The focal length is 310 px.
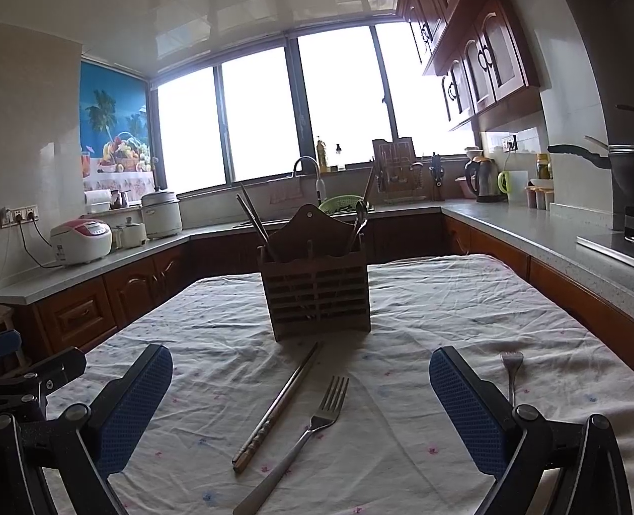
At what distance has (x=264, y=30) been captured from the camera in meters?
1.957

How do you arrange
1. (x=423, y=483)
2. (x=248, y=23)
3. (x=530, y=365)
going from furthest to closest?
(x=248, y=23)
(x=530, y=365)
(x=423, y=483)

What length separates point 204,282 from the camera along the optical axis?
0.802 m

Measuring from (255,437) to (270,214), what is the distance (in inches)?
79.73

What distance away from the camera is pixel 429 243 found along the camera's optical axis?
59.17 inches

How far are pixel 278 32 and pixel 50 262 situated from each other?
231.7cm

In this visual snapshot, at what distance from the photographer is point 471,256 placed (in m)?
0.704

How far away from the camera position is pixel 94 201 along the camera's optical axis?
5.163 ft

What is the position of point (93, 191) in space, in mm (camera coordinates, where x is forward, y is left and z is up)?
(1578, 1420, 424)

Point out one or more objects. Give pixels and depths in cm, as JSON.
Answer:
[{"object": "fork", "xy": [293, 447], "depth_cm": 22.9}, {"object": "tablecloth", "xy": [418, 489], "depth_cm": 16.6}, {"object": "shared slatted wooden utensil holder", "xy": [317, 295], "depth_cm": 42.7}]

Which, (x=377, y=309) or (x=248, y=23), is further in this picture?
(x=248, y=23)

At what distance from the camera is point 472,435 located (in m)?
0.071

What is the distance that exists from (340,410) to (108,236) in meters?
1.475

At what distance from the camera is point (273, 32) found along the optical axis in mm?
2011

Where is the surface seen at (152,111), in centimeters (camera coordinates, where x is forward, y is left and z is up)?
(229.6, 146.8, 132.7)

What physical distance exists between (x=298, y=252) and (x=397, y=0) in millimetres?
2222

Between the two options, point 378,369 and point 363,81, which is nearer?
point 378,369

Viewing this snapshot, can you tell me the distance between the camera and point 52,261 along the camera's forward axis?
1.206 metres
